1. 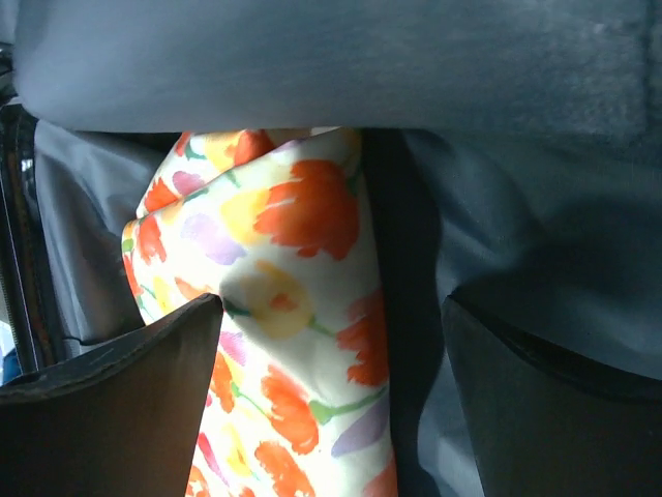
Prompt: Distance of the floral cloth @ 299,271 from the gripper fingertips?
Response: 31 millimeters

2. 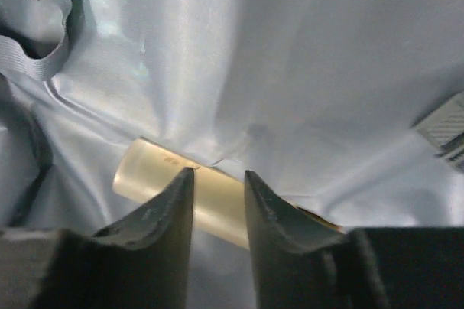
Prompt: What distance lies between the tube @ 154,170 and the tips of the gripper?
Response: 75 millimeters

